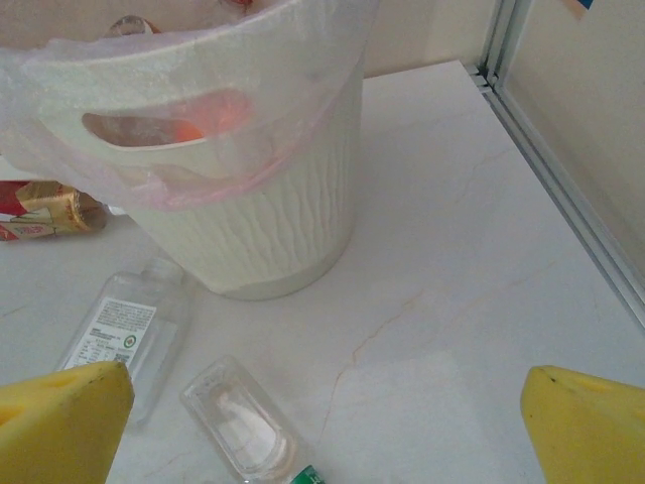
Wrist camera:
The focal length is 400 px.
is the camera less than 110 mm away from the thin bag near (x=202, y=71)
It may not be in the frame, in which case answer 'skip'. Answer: No.
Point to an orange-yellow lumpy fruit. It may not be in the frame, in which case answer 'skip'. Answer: skip
